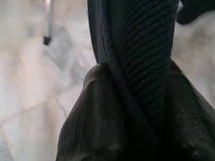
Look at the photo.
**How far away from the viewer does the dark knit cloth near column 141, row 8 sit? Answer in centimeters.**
6.1 centimeters

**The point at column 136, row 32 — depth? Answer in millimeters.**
61 millimeters

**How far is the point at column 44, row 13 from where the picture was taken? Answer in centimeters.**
98.8 centimeters

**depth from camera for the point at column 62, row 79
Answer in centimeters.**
85.8 centimeters

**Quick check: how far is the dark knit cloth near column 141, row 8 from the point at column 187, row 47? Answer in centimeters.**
90.9 centimeters

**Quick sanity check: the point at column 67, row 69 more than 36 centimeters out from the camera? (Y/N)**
Y

